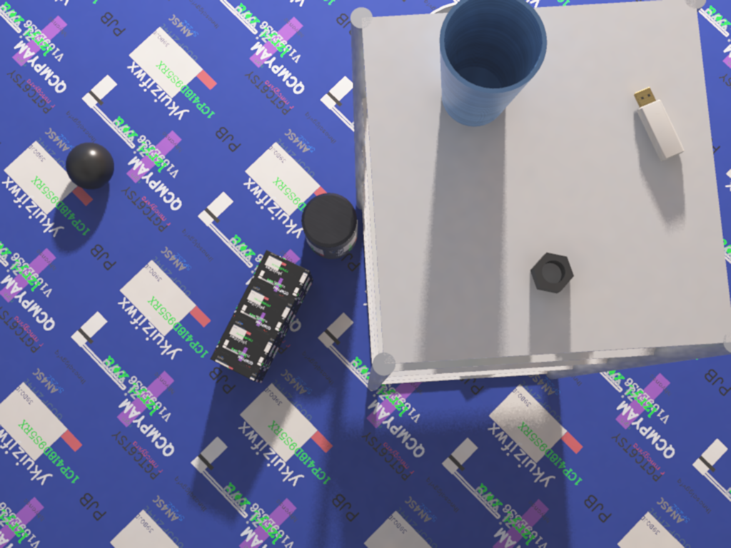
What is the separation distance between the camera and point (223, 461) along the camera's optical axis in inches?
52.84

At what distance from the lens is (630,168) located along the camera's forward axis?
71.0 cm

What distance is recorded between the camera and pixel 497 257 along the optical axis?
0.700m

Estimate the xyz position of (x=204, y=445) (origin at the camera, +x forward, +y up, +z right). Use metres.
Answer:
(1.345, -0.240, -0.225)

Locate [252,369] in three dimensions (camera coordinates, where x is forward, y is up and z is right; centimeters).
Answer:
(126.4, -12.5, -14.8)

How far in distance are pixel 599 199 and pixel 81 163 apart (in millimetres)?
847

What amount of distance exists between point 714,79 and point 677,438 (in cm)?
52.7

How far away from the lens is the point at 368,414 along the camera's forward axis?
1351mm

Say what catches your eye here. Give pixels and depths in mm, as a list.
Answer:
- box (263, 317): 1274 mm
- can (330, 225): 1276 mm

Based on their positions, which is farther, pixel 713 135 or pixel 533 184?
pixel 713 135

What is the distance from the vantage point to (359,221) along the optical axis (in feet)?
4.556

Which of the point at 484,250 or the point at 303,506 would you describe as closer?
the point at 484,250

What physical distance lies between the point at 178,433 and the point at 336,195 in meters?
0.401

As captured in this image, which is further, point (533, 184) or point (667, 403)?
point (667, 403)

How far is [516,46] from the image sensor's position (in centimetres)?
65.7

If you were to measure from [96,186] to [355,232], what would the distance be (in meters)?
0.374

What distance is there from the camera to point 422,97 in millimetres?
717

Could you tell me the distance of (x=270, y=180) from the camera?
139.7 centimetres
